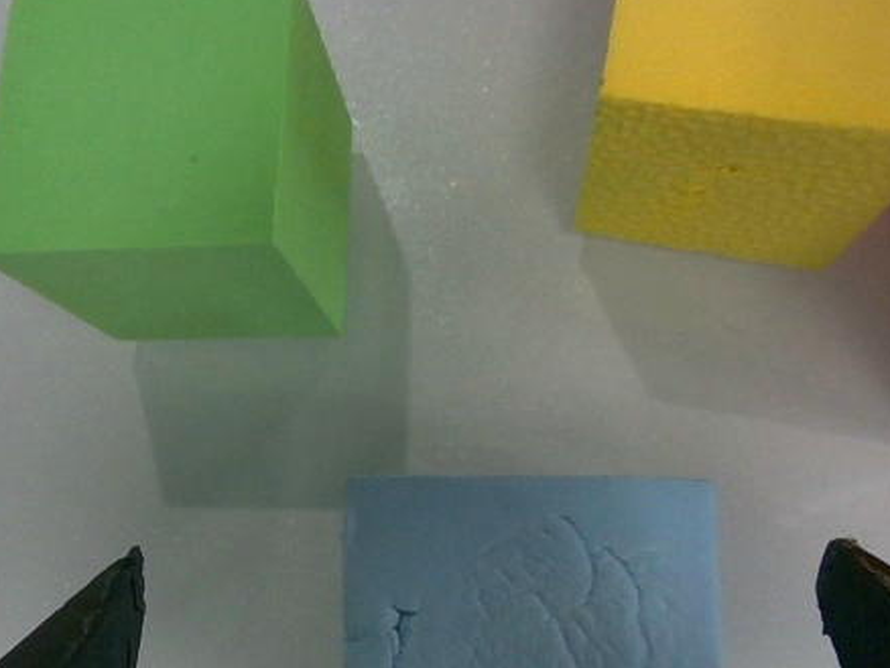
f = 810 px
1. Between the claim that the pale blue block located at (x=531, y=620) is further left than the yellow cube located at (x=783, y=61) and the claim that the yellow cube located at (x=783, y=61) is further left than the pale blue block located at (x=531, y=620), which is mistaken, the second claim or the first claim?
The second claim.
2. Sweeping your eyes across this photo in one direction, from which side, left or right, should you start so that the pale blue block located at (x=531, y=620) is seen before the yellow cube located at (x=783, y=61)?
Left.
3. If the items were listed from top to bottom as they appear in the image, would the pale blue block located at (x=531, y=620) come after the yellow cube located at (x=783, y=61)?
Yes.
